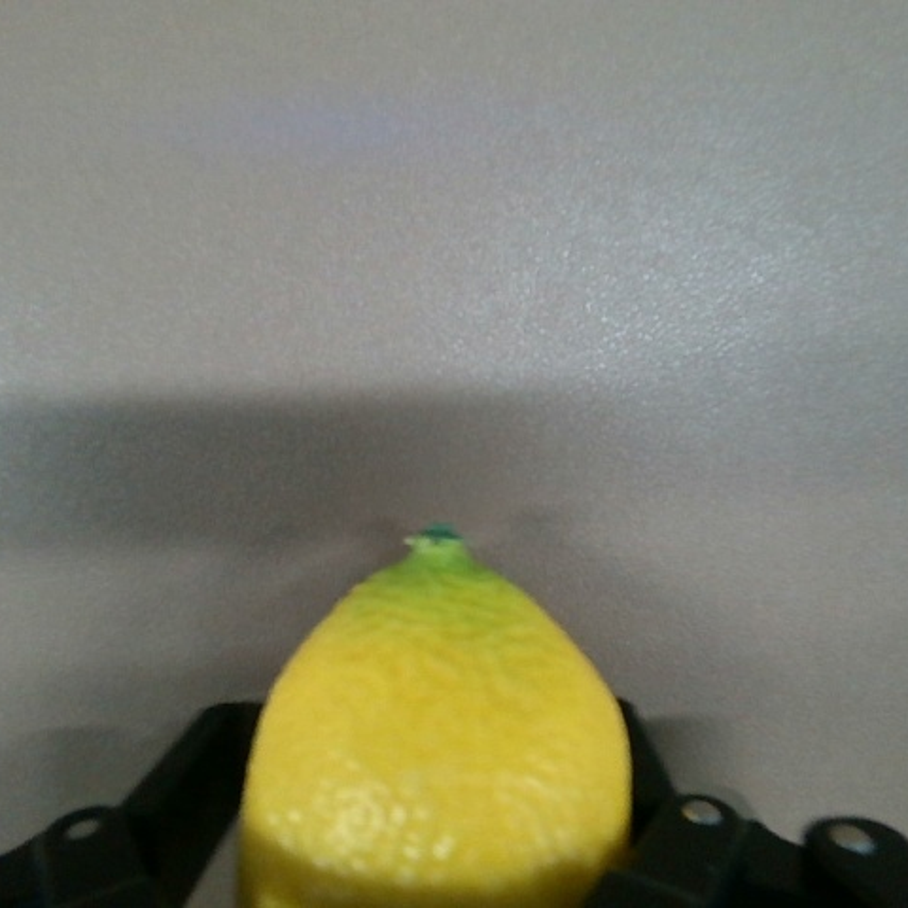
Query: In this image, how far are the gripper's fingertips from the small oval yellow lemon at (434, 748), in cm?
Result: 7.0 cm
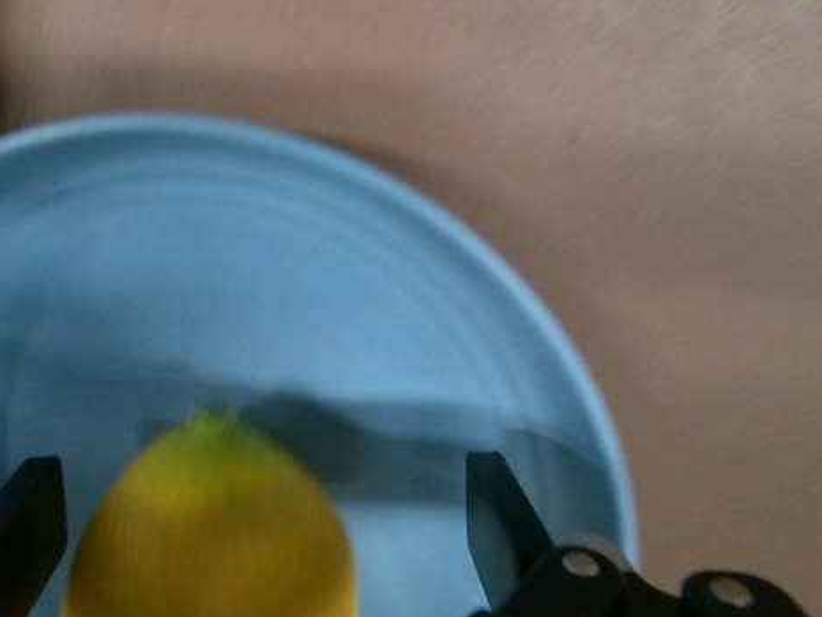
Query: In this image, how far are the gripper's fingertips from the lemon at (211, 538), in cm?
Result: 3.2 cm
